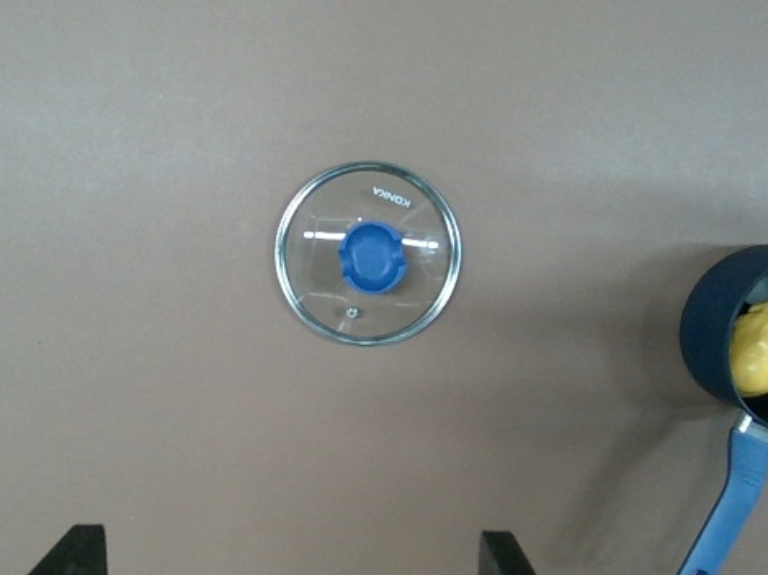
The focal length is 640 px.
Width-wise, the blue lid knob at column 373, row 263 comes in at 5.4 cm.
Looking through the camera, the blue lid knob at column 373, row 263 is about 53.8 cm away.
